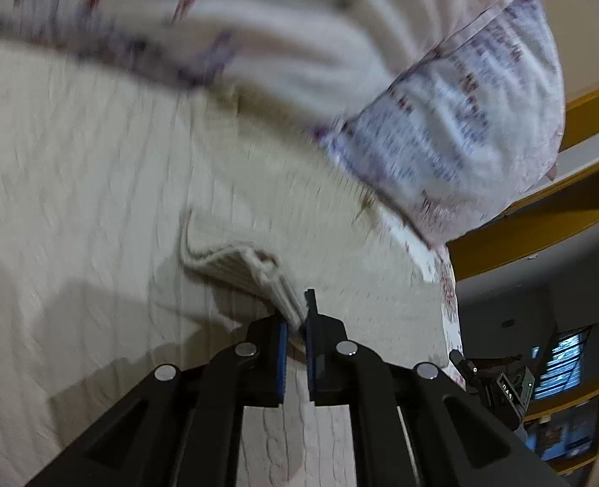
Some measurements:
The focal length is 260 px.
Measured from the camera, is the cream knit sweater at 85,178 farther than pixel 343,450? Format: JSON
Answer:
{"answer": false}
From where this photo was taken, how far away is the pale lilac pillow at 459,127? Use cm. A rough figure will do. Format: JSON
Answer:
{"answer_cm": 24}
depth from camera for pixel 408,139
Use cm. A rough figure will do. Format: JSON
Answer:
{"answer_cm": 25}
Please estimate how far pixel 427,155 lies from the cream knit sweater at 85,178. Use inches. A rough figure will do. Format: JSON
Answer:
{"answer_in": 12}
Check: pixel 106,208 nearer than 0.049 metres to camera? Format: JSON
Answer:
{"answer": false}
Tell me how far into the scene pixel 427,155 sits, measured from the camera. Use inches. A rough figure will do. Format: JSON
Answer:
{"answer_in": 11}
